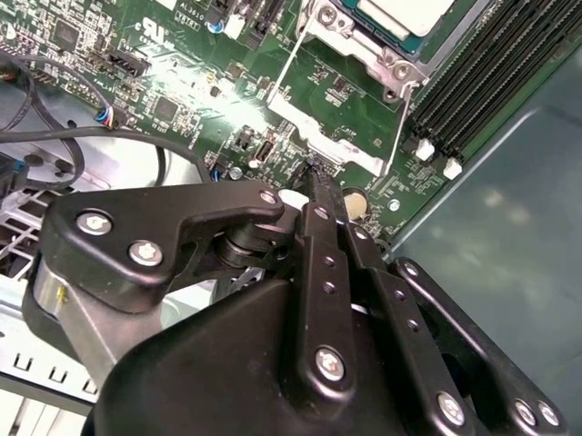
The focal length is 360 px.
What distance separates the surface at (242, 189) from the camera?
about 11.2 cm
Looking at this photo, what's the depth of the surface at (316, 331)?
about 6.9 cm
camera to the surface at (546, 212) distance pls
about 15.4 cm
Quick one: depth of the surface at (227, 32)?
about 16.4 cm
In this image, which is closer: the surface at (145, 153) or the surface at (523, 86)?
the surface at (523, 86)
